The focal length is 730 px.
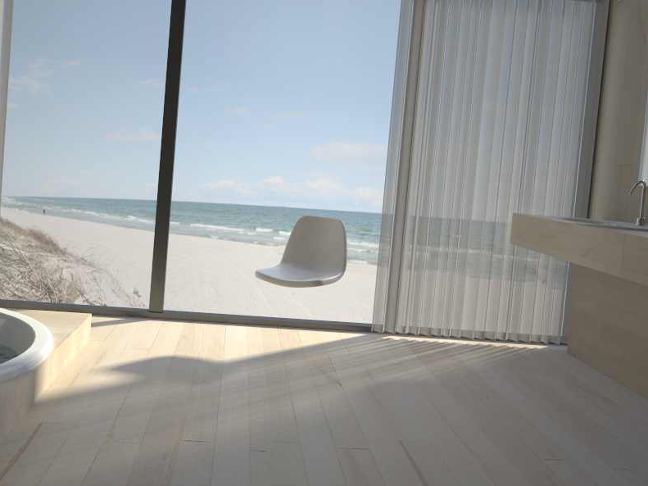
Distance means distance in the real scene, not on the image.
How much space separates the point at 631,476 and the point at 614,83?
2.43 m

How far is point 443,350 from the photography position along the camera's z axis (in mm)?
4011

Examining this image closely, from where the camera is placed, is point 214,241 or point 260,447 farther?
point 214,241

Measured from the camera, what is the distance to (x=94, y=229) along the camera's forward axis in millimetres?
13738

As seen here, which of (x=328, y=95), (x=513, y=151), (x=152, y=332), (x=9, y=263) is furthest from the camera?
(x=328, y=95)

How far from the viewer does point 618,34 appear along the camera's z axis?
4.12 metres

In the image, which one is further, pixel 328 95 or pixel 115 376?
pixel 328 95

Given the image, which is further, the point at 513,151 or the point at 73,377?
the point at 513,151

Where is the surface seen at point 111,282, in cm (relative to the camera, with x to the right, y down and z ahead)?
(-411, 76, 1398)

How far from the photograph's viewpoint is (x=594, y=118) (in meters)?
4.16

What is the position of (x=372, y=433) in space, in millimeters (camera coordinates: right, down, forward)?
(173, 681, 2651)

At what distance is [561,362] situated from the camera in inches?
157

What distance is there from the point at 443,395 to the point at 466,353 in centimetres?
84

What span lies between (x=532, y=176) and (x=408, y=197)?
716mm

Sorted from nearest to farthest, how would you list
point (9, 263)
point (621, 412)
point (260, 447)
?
1. point (260, 447)
2. point (621, 412)
3. point (9, 263)

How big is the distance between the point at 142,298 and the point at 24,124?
13.0 feet

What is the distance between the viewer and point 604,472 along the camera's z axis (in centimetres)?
249

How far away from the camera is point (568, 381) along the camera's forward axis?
3605 mm

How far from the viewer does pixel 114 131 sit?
13.6 metres

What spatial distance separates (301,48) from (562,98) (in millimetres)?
10555

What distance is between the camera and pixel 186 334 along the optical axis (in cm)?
383

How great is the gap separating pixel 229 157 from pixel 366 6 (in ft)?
13.1

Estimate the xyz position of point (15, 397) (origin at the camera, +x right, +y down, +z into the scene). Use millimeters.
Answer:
(-1015, 505, 2383)
